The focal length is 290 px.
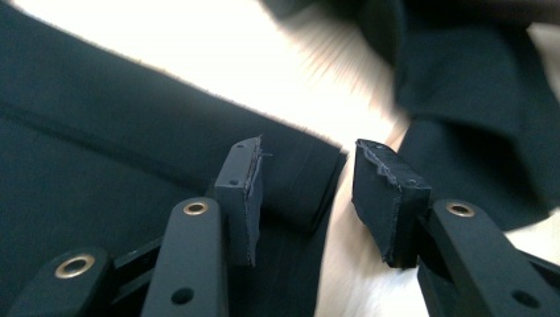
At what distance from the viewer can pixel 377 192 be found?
0.089 m

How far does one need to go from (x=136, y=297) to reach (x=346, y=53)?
169mm

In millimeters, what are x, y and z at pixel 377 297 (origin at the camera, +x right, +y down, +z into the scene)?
(39, 56, 114)

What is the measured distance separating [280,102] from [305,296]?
0.093 metres

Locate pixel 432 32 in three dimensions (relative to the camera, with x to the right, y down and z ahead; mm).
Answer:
(100, -83, 187)

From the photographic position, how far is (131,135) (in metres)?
0.122

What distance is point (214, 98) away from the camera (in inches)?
5.68

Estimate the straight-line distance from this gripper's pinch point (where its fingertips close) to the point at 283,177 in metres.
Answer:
0.013

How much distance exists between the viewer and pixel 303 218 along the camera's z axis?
0.406 feet

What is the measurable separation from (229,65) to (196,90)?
0.025 m

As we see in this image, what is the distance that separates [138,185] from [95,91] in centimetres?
5.1

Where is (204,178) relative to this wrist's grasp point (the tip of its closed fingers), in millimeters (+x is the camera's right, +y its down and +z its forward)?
(-40, 6, 3)

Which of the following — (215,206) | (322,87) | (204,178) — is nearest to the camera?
(215,206)

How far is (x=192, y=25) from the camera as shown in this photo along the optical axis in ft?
0.543

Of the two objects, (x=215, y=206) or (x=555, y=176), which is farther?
(x=555, y=176)

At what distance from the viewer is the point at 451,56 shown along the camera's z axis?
6.97 inches

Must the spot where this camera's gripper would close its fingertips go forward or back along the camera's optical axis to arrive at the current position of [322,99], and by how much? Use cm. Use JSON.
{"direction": "forward", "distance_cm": 4.5}

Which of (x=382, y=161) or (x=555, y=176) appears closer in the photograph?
(x=382, y=161)

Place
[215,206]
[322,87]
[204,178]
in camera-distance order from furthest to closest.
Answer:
[322,87], [204,178], [215,206]

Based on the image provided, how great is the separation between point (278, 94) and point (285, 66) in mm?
22

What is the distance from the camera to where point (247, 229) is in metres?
0.079

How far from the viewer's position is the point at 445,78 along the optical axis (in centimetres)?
16.8

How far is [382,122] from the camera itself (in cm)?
15.8

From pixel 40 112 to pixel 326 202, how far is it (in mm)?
130

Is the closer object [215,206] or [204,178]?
[215,206]

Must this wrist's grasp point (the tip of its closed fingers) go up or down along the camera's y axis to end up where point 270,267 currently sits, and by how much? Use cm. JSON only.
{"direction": "down", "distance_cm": 3.5}

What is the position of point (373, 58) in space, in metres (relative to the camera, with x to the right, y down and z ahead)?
(0.059, -0.063, 0.181)
